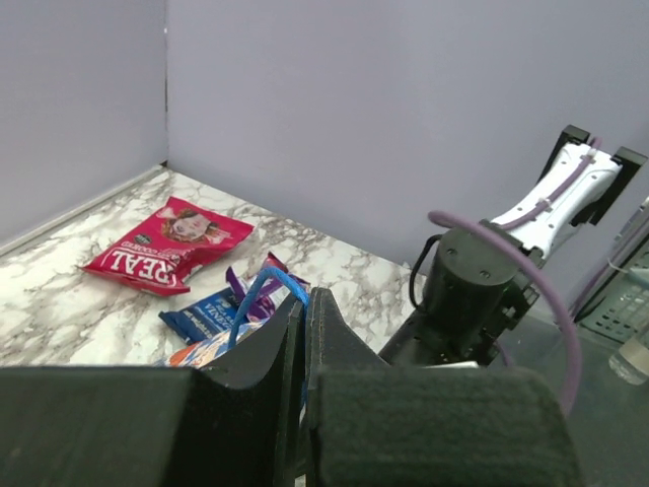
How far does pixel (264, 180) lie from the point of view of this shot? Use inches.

38.1 inches

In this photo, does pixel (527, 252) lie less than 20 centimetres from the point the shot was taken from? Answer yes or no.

no

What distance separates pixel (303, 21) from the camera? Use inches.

29.5 inches

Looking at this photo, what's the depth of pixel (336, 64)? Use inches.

30.4 inches

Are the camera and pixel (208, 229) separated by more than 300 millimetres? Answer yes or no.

yes

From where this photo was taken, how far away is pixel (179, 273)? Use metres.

0.661 metres

